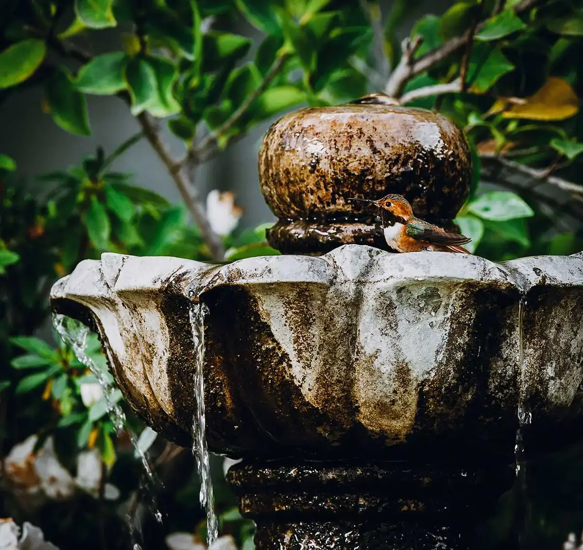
What is the depth value of the hummingbird in inches? Answer in JSON.
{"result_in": 28.3}
Depth estimate for the mottled brown stone, please. (in inches) Answer in JSON.
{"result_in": 29.5}
Quick one: the spot at pixel <309, 53> nearer the lens than the spot at pixel <253, 305>? Answer in JSON.
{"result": false}
What's the distance to the green leaf at <67, 103> from the camera position in inches? Answer in JSON.
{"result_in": 39.3}
